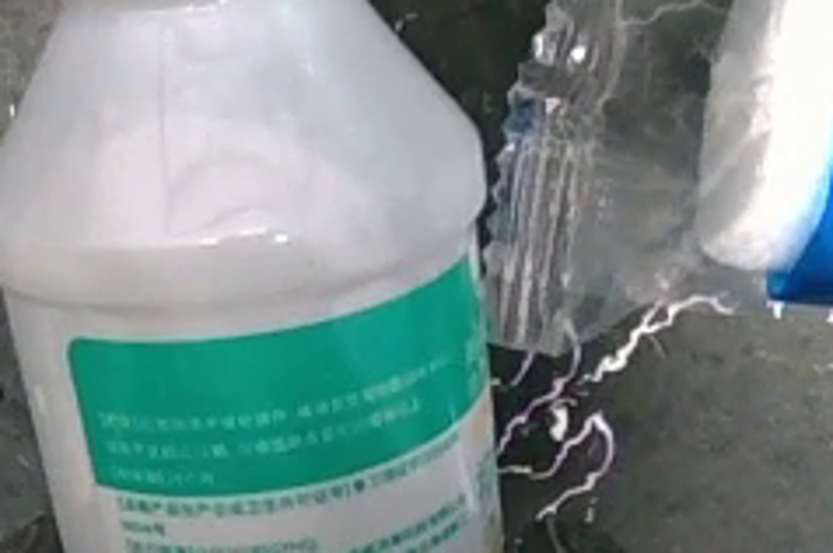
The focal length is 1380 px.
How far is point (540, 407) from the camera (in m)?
0.157
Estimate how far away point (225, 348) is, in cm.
11.0
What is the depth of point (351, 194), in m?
0.109
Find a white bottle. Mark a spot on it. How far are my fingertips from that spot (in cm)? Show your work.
Where the fingertips would meet: at (301, 539), depth ~ 14.9 cm
White bottle: at (229, 197), depth ~ 10.7 cm
Forward = object depth - fingertip depth = 10.7 - 14.9 = -4.2 cm
Right of the fingertips ~ -0.3 cm
Down from the fingertips ~ -3.1 cm
Total distance = sqrt(forward**2 + right**2 + down**2) = sqrt((-4.2)**2 + (-0.3)**2 + (-3.1)**2) = 5.2 cm
